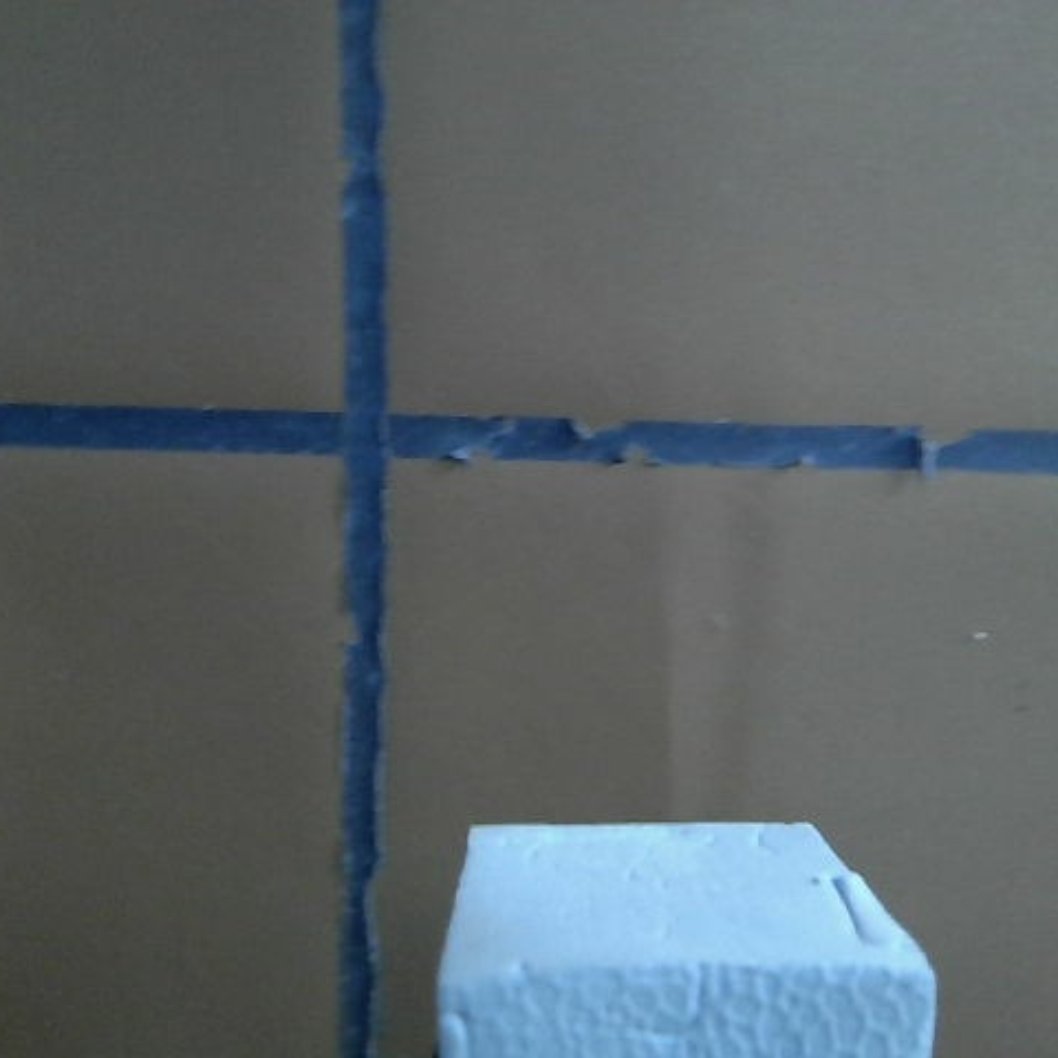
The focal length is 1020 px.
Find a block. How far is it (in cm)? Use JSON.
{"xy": [640, 937], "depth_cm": 13.7}
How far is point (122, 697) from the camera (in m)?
0.232
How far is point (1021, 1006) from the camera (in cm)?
23.6
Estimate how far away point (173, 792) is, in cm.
23.2
